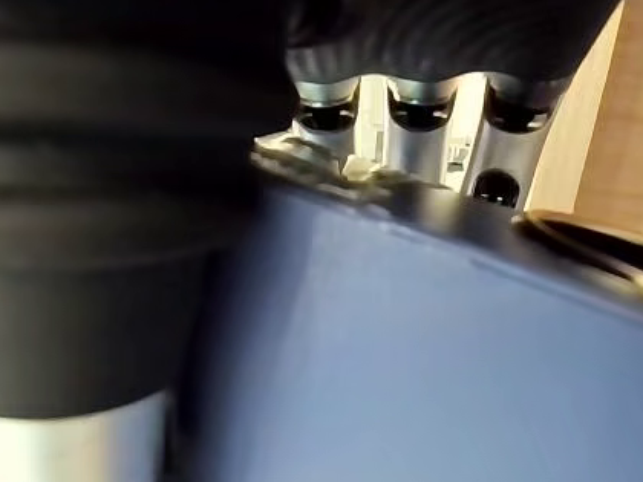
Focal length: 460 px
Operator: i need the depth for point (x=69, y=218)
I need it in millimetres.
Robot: about 53 millimetres
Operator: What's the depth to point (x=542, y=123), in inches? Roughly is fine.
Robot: about 5 inches
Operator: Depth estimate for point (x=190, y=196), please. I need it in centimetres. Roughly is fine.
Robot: about 6 centimetres
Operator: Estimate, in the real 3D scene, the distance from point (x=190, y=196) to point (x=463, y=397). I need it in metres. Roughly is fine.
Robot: about 0.04 metres
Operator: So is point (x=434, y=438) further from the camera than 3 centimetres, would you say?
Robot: yes
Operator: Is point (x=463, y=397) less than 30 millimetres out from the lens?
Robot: no
